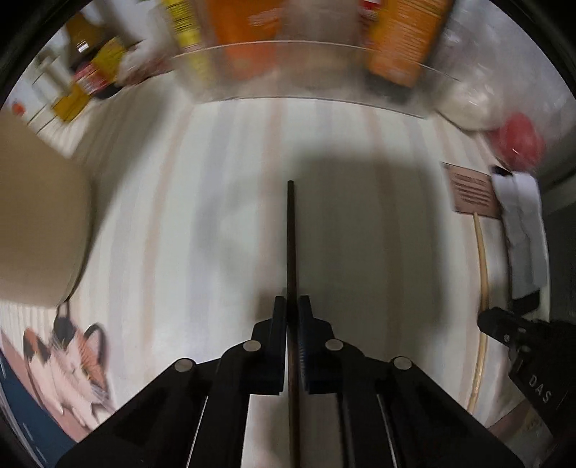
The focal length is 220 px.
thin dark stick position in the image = (291, 230)
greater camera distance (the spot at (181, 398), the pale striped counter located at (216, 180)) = pale striped counter located at (216, 180)
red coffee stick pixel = Not in this picture.
